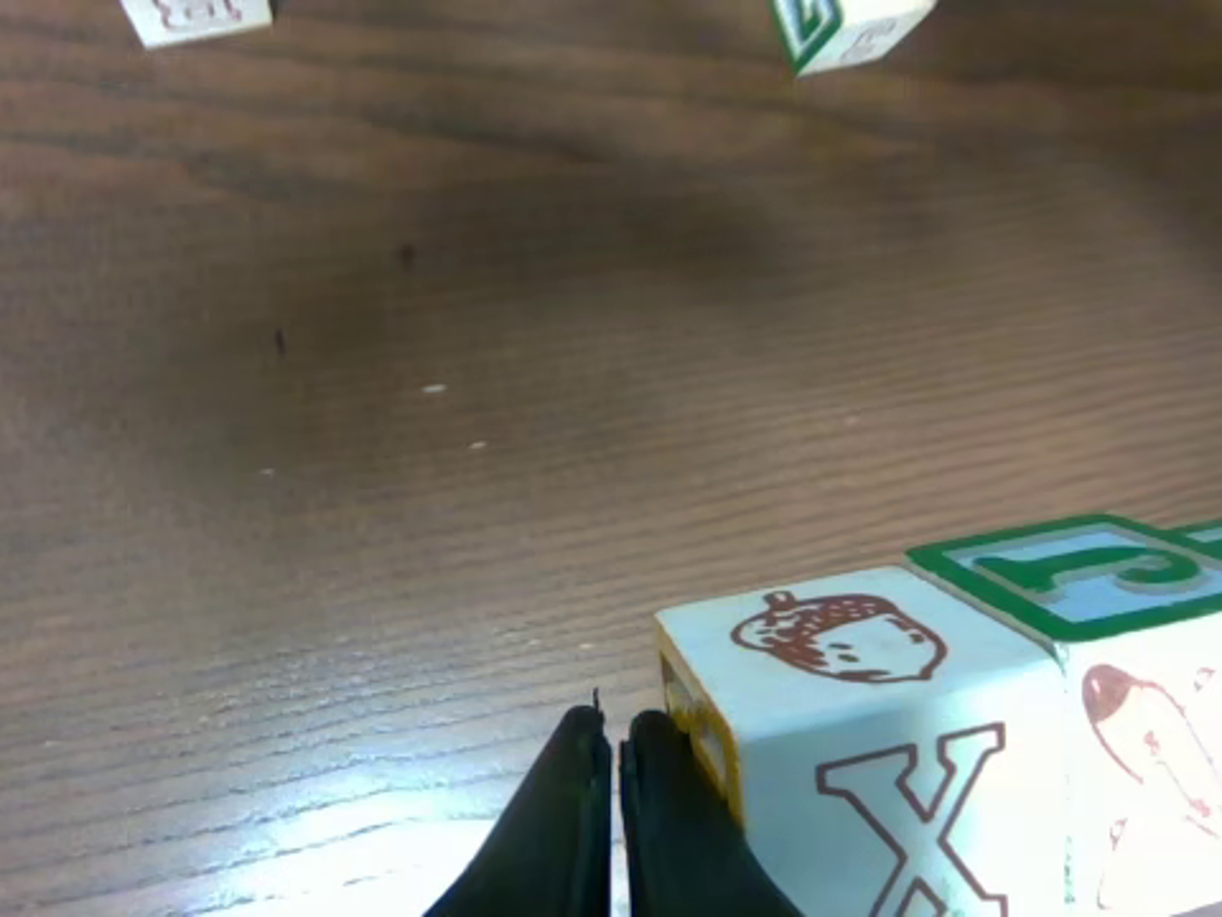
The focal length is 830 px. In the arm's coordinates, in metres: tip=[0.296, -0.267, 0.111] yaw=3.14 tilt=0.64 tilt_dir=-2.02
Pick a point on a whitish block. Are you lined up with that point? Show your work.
Whitish block: pixel (861, 701)
Where the gripper would land if lowered straight down: (475, 645)
Gap right in the picture ≈ 0.015 m
Gap up in the picture ≈ 0.010 m (as if seen from straight overhead; perspective puts the point's pixel below the landing spot)
Picture right, in the arm's axes = (cos(yaw), sin(yaw)) = (cos(3.14), sin(3.14)) = (-1.000, 0.002)
Picture up, in the arm's axes = (-sin(yaw), cos(yaw)) = (-0.002, -1.000)
Move = gap right × picture right + gap up × picture up = 0.015 × (-1.000, 0.002) + 0.010 × (-0.002, -1.000) = (-0.015, -0.010) m
New position = tip + move = (0.296, -0.267) + (-0.015, -0.010) = (0.281, -0.277) m
Length of the move = √((-0.015)² + (-0.010)²) = 0.018 m
Lined up (within 0.02 m)? 0.018 < 0.02, so yes
